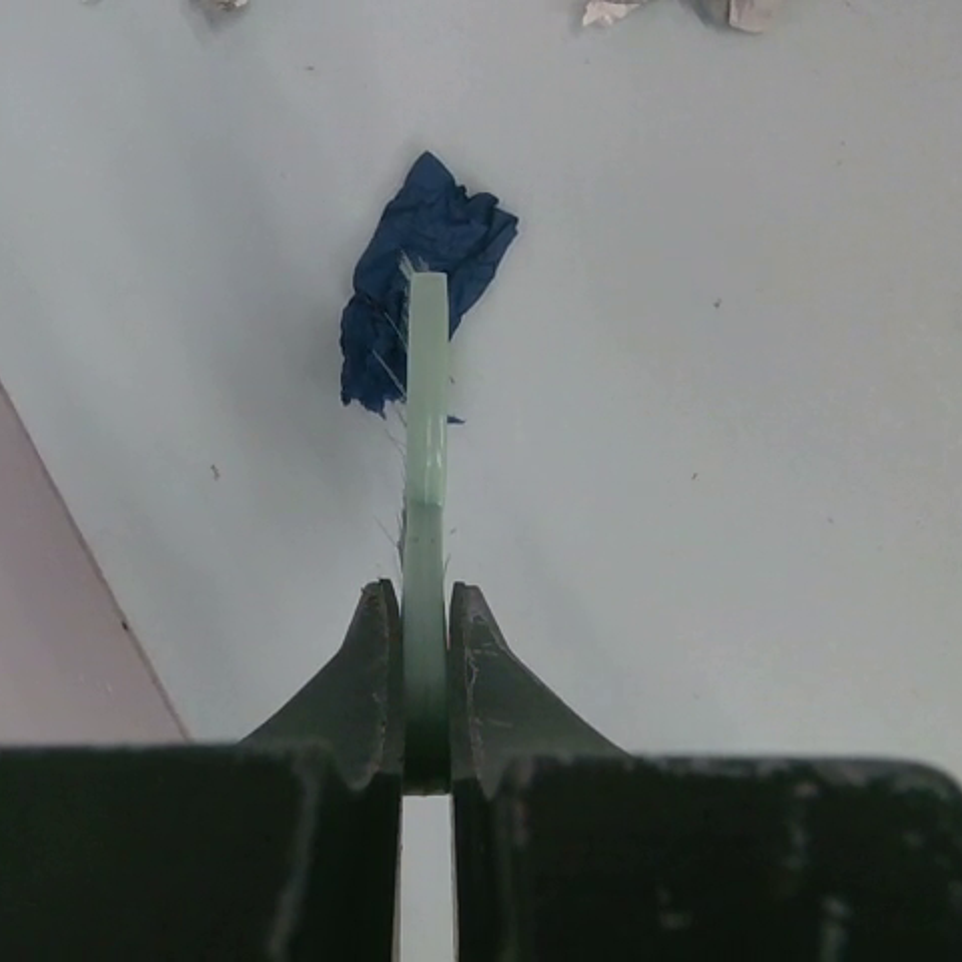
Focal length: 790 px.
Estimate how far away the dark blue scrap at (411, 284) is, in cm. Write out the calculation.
True size ≈ 10.4 cm
Edges: (341, 394), (469, 196)
Apparent size = sqrt((469 - 341)^2 + (394 - 196)^2) = 236 px
Depth = focal length * true size / apparent size = 790 * 10.4 / 236 = 34.8 cm
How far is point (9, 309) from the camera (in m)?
0.445
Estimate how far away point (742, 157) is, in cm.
30.3
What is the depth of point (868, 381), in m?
0.303
